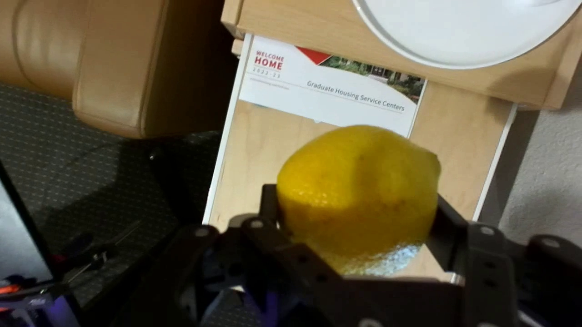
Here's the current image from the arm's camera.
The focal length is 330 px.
distance camera to the yellow lemon seen at column 357, row 182: 13.2 centimeters
distance camera to the surface at column 57, row 105: 117.0 centimeters
distance camera to the surface at column 322, row 265: 9.1 centimeters
distance camera to the surface at column 140, row 34: 42.8 centimeters
distance camera to the surface at column 353, row 161: 13.6 centimeters
distance camera to the surface at column 443, row 152: 43.3 centimeters
